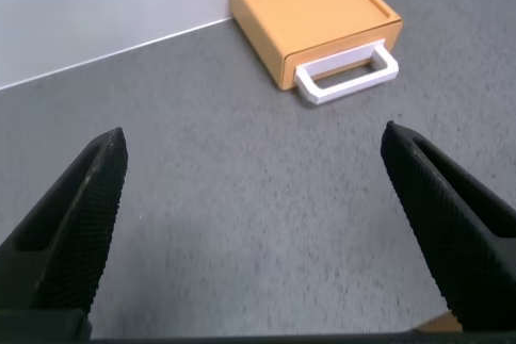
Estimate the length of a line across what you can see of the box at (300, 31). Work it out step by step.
Actual size ≈ 20.8 cm
Opposite edges: (255, 47), (384, 3)
Size in pixels = √((384 − 255)² + (47 − 3)²) = 136 px
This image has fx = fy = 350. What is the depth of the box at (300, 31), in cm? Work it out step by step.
Distance from the camera = focal length × actual size / size in pixels = 350 × 20.8 / 136 = 53.5 cm
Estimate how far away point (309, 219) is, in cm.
43.0
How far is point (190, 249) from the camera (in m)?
0.419
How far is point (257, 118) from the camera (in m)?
0.519
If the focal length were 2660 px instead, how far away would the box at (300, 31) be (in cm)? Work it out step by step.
Distance from the camera = focal length × actual size / size in pixels = 2660 × 20.8 / 136 = 406.8 cm
